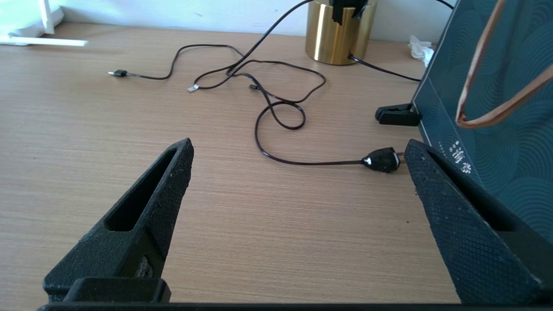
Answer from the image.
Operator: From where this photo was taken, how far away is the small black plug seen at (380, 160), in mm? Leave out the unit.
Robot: 354
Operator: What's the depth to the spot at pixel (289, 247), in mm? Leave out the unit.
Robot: 293
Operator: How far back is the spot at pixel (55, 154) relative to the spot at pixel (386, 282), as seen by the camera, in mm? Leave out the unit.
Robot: 99
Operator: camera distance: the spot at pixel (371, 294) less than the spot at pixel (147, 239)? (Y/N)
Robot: N
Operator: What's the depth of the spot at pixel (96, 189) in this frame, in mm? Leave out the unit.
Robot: 335
